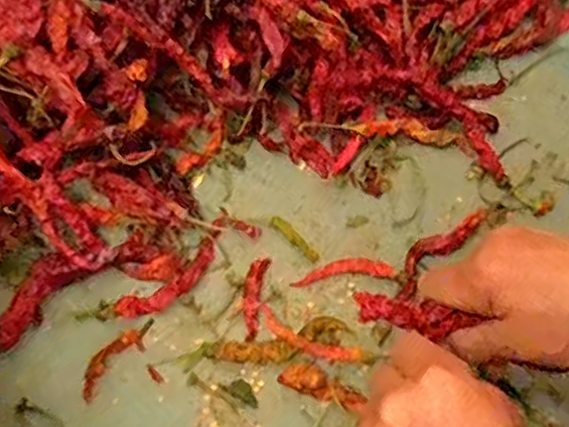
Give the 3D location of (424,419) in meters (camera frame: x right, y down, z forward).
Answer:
(0.055, 0.081, 0.260)

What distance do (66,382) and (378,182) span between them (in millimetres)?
236

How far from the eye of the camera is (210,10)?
1.358 ft

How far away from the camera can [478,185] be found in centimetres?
44.5

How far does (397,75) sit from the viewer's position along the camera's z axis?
0.441m

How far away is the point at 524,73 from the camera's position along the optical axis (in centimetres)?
47.5

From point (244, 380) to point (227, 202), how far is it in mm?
118

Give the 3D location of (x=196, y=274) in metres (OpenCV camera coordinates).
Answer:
(-0.057, 0.039, 0.428)

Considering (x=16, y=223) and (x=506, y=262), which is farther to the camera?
(x=16, y=223)

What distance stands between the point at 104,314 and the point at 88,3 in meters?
0.189

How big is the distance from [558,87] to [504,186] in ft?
0.300

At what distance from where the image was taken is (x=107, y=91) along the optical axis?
1.326 feet

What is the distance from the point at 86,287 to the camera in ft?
1.408

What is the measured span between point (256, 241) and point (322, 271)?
4.7 centimetres

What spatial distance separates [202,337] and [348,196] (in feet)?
0.436

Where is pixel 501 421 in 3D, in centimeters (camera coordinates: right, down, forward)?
(8.7, 8.3, 26.2)

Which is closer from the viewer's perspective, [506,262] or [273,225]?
[506,262]

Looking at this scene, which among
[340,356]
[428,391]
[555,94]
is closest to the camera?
[428,391]

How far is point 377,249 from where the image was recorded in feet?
1.417

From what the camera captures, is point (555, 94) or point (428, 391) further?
point (555, 94)

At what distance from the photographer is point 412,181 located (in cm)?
44.7

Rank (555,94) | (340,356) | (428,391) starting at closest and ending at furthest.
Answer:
(428,391)
(340,356)
(555,94)

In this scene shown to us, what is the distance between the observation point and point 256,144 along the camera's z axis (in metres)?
0.459
